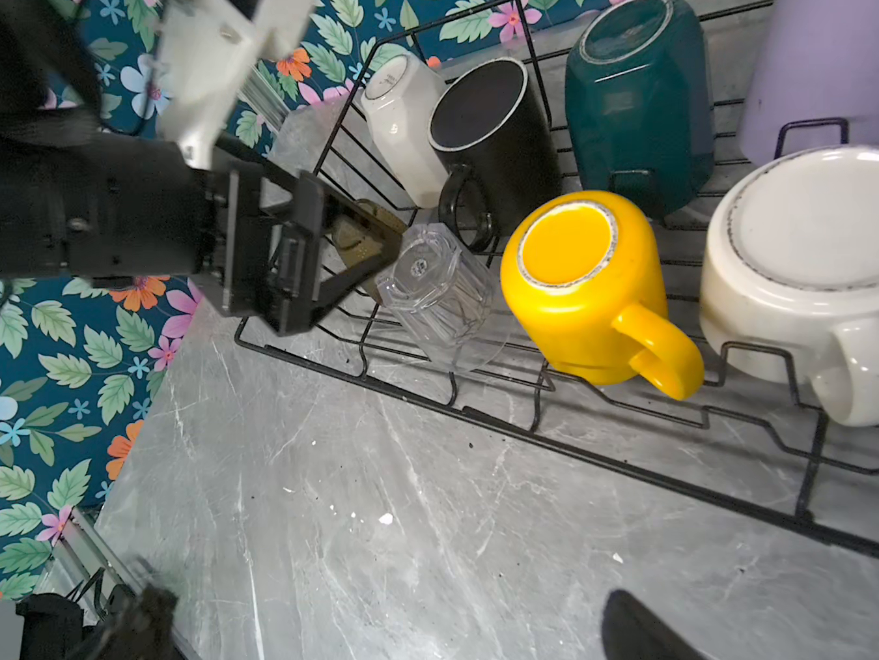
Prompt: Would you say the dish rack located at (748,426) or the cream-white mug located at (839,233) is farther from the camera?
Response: Farther: the dish rack

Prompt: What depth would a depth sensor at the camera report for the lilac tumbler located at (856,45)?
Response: Looks like 210 millimeters.

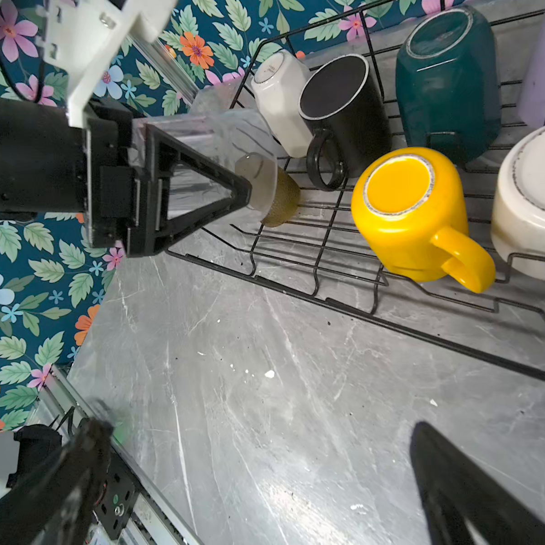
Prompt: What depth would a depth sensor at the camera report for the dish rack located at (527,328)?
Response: Looks like 257 millimeters.

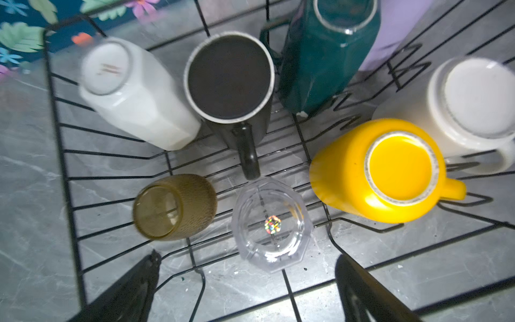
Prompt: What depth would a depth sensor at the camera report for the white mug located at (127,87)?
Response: Looks like 144 millimeters.

